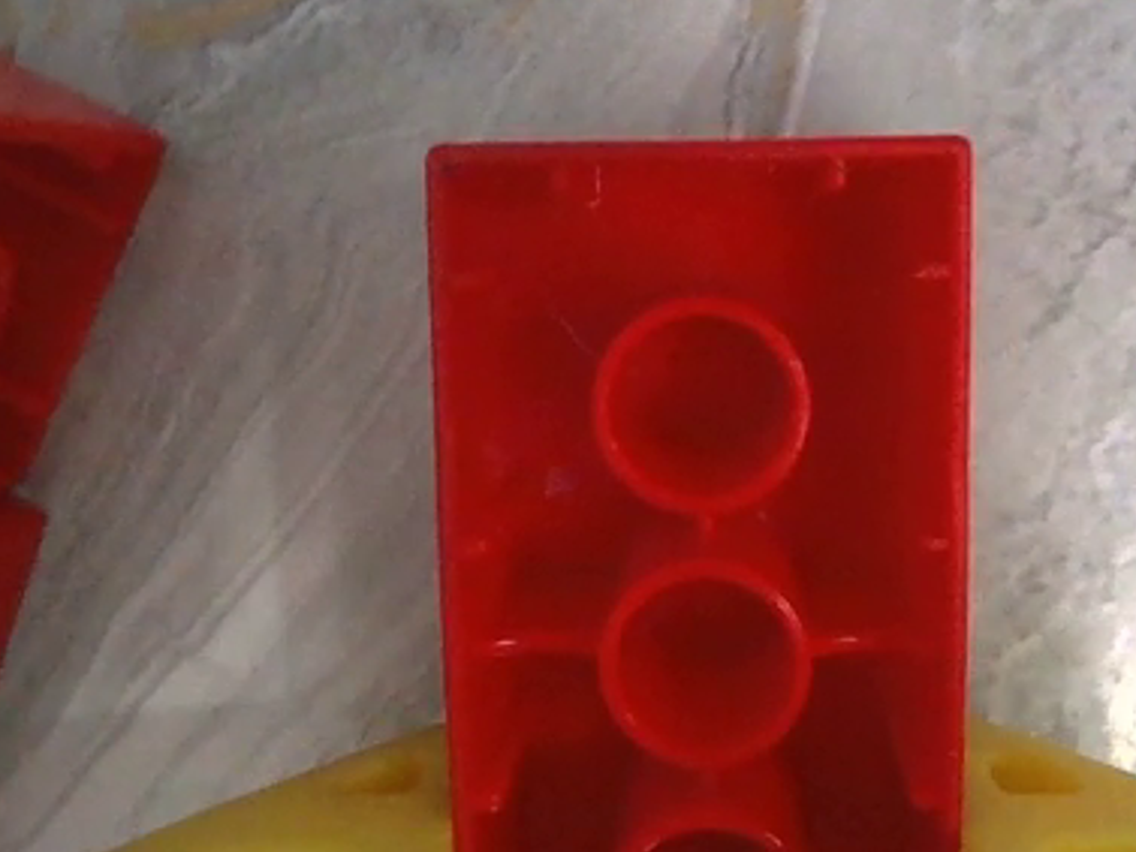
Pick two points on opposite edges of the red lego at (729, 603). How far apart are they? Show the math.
True size ≈ 2.9 cm
Endpoints: (444, 603), (965, 603)
Size in pixels = 965 - 444 = 521 px
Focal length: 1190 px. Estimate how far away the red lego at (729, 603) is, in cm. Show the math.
Distance = focal length · true size / size in pixels = 1190 · 2.9 / 521 = 6.6 cm
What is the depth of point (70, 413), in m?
0.10
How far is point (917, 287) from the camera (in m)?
0.07
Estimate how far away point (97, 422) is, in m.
0.10
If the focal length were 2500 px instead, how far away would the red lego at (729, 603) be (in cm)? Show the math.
Distance = focal length · true size / size in pixels = 2500 · 2.9 / 521 = 13.9 cm
